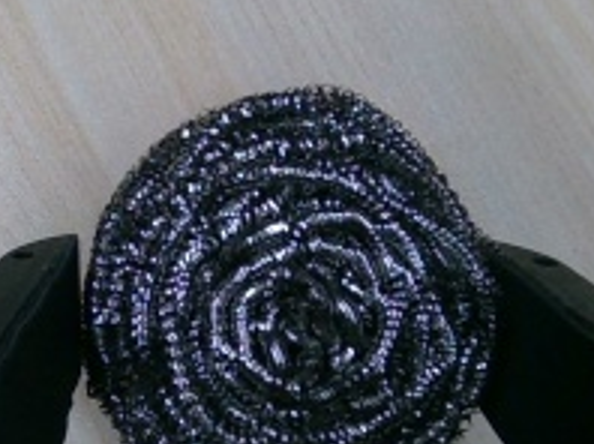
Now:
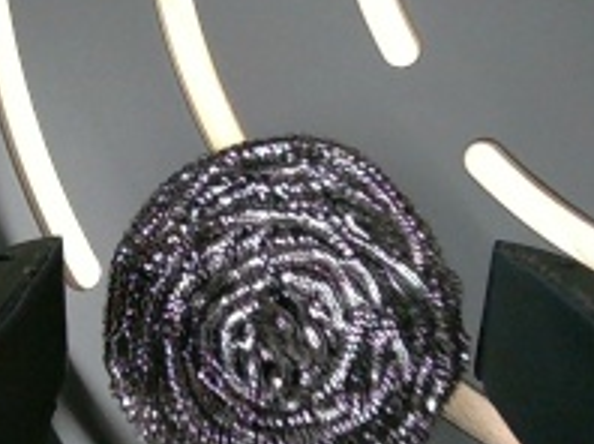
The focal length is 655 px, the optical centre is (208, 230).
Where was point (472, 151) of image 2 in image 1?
out of view
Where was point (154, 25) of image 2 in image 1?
out of view
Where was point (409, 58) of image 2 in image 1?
out of view
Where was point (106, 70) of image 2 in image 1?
out of view
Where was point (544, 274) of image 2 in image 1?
on the gripper
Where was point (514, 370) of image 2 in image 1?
on the gripper
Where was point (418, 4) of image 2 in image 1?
out of view
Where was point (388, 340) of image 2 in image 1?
moved
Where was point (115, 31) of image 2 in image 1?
out of view
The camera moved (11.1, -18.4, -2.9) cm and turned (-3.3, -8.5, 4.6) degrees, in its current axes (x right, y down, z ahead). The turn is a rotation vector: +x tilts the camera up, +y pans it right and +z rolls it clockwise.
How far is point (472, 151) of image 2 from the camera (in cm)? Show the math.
In image 1: out of view, so can't triangulate
Depth ≈ 13.2 cm
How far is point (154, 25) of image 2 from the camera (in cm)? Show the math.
In image 1: out of view, so can't triangulate
Depth ≈ 14.2 cm
